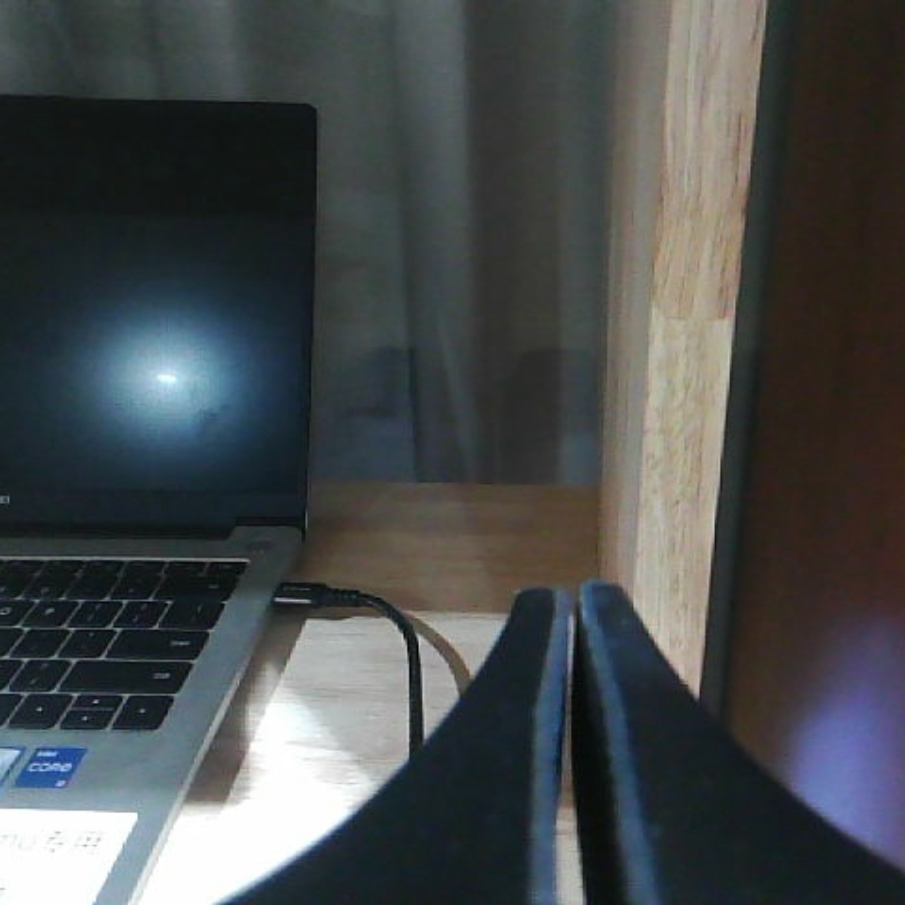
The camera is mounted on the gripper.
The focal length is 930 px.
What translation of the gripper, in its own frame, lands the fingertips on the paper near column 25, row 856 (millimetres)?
left: 164mm, down: 157mm and forward: 121mm

